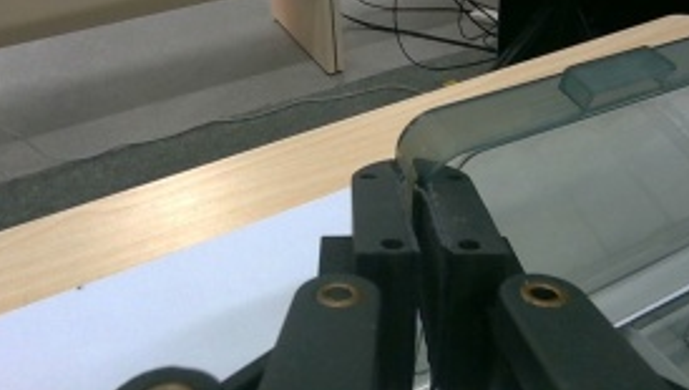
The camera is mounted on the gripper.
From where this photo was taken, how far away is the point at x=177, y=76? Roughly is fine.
185 cm
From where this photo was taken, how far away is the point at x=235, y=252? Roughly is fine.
31 cm
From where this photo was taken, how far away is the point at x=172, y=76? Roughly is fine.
185 cm
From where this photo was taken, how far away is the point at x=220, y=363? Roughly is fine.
26 cm
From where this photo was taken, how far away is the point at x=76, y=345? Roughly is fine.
27 cm
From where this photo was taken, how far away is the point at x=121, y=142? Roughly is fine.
157 cm
